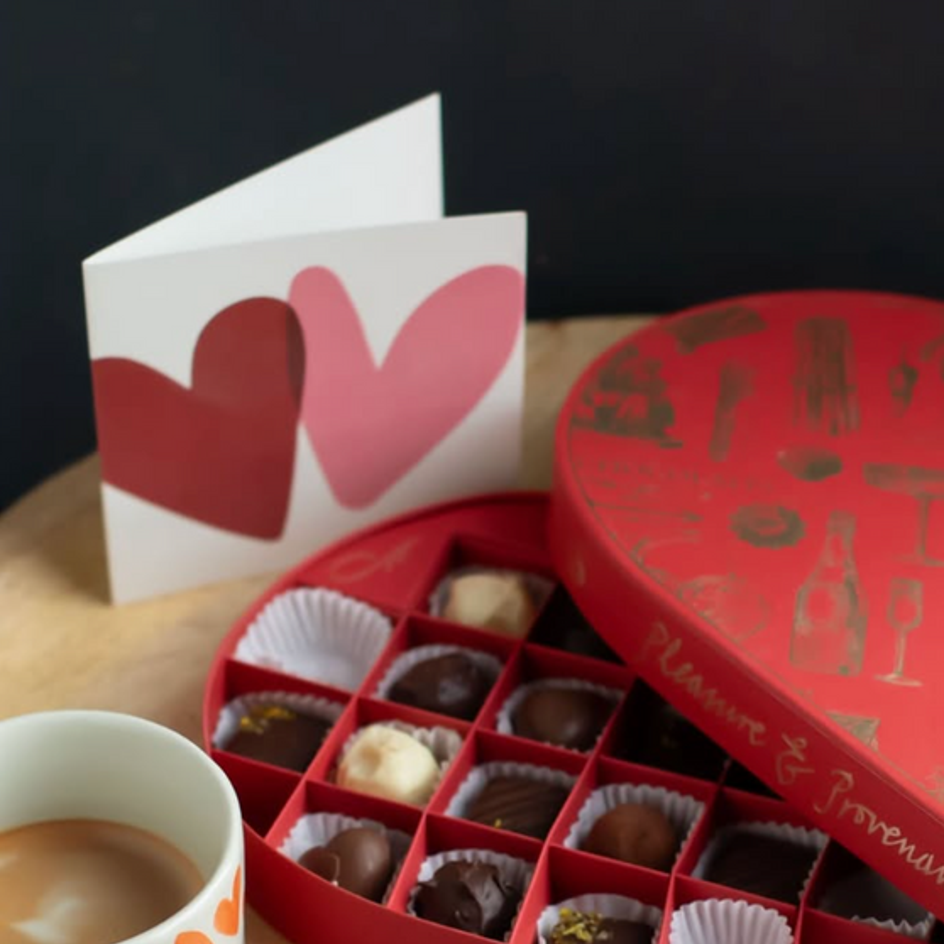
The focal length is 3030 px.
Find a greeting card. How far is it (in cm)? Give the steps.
Location: (301, 359)
Endpoints: (105, 532), (520, 214)
Span in the image = √((520 − 105)² + (532 − 214)²) = 523 px
True span ≈ 13.8 cm
Depth = focal length × true span / span in the image = 3030 × 13.8 / 523 = 80.0 cm
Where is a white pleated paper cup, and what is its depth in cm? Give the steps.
Location: (317, 636)
Endpoints: (242, 635), (388, 638)
Span in the image = √((388 − 242)² + (638 − 635)²) = 146 px
True span ≈ 3.8 cm
Depth = focal length × true span / span in the image = 3030 × 3.8 / 146 = 78.9 cm
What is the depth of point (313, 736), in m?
0.761
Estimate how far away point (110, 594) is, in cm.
82.6
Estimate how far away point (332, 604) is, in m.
0.798
